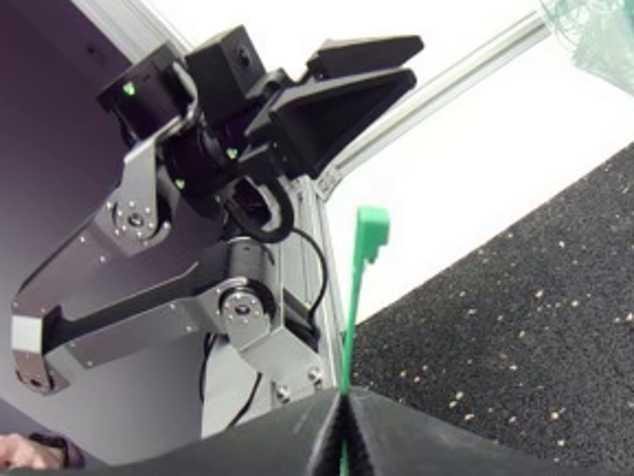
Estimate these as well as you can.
The range from the camera to point column 422, row 176 is 65.1 cm.
The distance from the camera to point column 398, row 47 is 33.4 cm.
Looking at point column 409, row 126 and point column 573, row 5, the one further back is point column 409, row 126.
Point column 286, row 316 appears at a camera distance of 46.5 cm.
The camera sees point column 621, row 119 at a depth of 46.0 cm.
